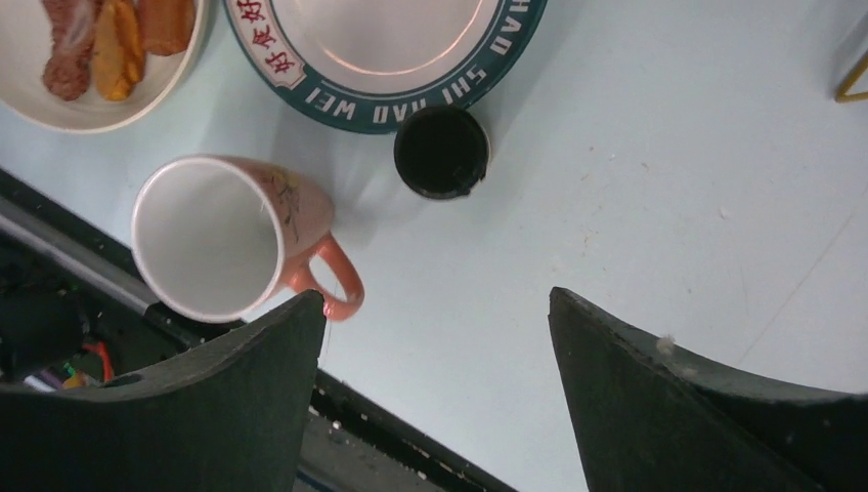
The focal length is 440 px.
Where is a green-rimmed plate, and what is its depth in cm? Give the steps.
Position in the image: (362, 60)
Edges: (254, 66), (511, 66)
Size in the image = 511 - 254 = 257 px
Actual size: about 15.8 cm
Depth = focal length * actual size / size in the image = 440 * 15.8 / 257 = 27.1 cm
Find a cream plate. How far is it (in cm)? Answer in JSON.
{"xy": [88, 115], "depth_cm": 30.5}
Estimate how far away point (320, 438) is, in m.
0.345
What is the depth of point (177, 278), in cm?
23.2
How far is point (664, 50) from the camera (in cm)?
25.8
